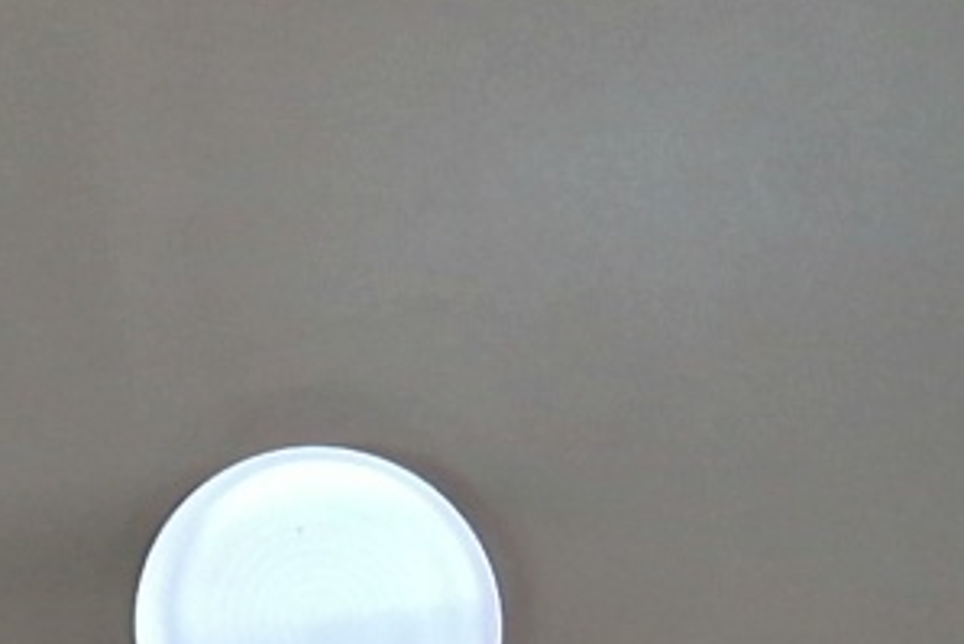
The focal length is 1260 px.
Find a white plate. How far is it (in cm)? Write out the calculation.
Pixel: (318, 577)
Endpoints: (137, 626), (499, 626)
Size in pixels = 499 - 137 = 362 px
Actual size ≈ 18.3 cm
Distance = focal length * actual size / size in pixels = 1260 * 18.3 / 362 = 63.7 cm
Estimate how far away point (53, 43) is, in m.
0.607
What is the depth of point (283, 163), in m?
0.610
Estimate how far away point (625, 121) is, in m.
0.601
